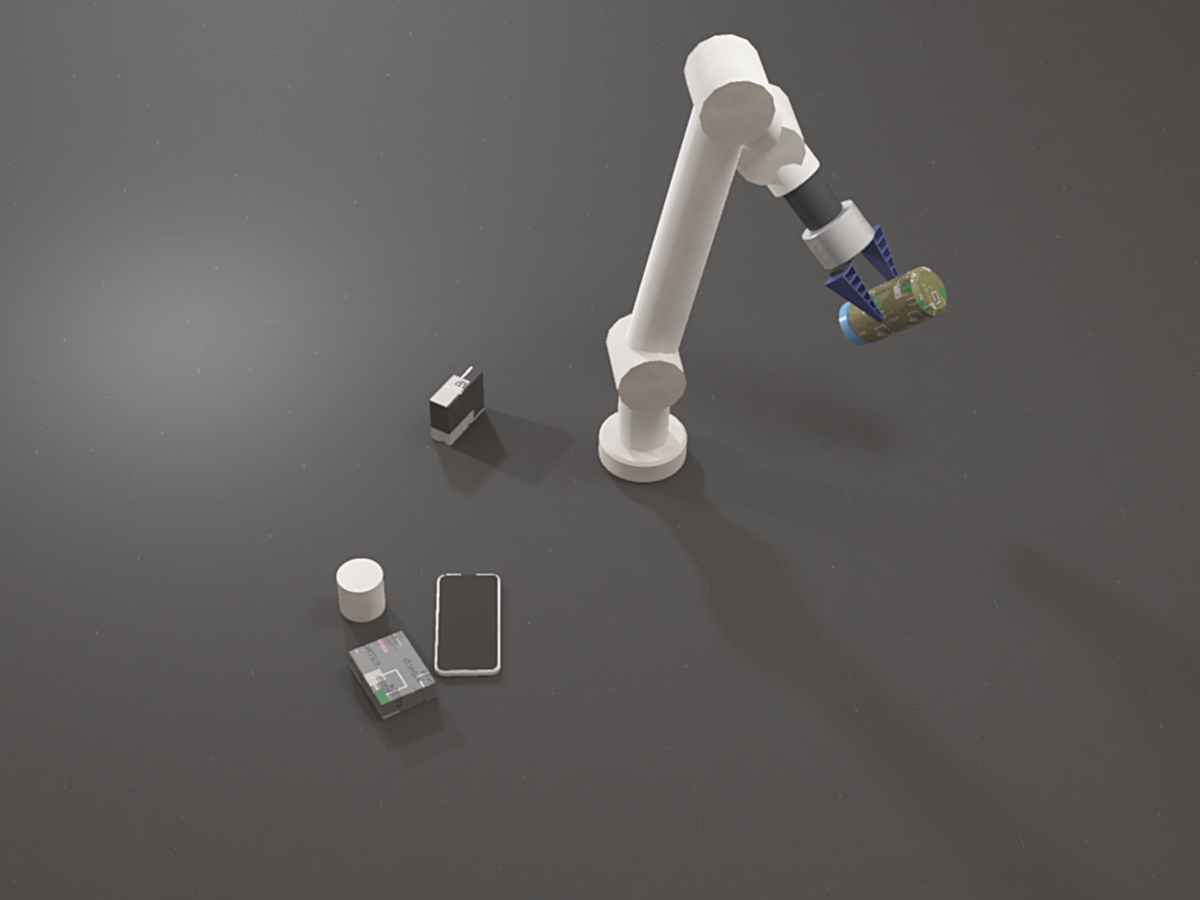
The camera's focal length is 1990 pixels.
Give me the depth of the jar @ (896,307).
2.41 m.
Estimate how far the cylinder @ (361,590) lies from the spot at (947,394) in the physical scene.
0.85 m.
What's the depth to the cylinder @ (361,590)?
2.31 m.
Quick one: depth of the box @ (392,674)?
2.26 m.
